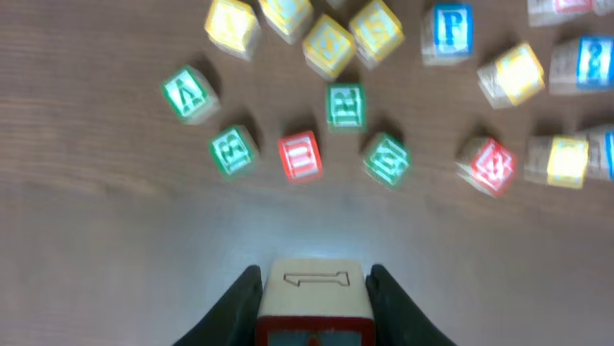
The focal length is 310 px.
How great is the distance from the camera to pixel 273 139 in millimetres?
284

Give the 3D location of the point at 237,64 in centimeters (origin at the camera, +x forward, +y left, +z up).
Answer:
(27.6, 6.4, 9.6)

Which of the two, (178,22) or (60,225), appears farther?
(60,225)

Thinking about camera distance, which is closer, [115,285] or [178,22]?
[178,22]

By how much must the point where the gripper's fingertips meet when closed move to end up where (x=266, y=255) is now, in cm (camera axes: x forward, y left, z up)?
(20.4, 4.1, -4.4)

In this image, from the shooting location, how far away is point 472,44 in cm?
26.8

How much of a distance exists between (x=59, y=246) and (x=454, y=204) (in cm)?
38.0

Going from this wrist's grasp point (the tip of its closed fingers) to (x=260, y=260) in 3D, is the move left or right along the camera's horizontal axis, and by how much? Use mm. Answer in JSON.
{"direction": "left", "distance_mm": 46}

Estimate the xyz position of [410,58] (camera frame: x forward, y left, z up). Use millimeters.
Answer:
(273, -88, 101)

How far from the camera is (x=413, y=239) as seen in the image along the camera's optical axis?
295 mm

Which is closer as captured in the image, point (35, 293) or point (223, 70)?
point (223, 70)

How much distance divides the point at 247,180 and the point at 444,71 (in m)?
0.202

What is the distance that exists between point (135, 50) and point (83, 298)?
0.246 m

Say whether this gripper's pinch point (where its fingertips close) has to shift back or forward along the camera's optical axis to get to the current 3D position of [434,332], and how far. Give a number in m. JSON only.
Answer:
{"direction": "back", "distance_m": 0.037}

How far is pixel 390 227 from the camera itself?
0.964 ft

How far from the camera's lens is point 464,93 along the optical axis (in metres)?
0.277

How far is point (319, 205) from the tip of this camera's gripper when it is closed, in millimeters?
197

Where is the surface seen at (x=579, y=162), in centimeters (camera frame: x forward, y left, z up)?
(25.4, -22.3, 0.9)

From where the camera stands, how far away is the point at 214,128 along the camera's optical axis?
0.283 meters

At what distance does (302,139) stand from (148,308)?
0.231 meters

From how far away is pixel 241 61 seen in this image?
10.83 inches

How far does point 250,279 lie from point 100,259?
0.292 meters

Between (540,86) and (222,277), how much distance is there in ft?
1.123

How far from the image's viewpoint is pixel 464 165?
26.9 centimetres

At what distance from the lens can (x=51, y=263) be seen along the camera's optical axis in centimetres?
30.2
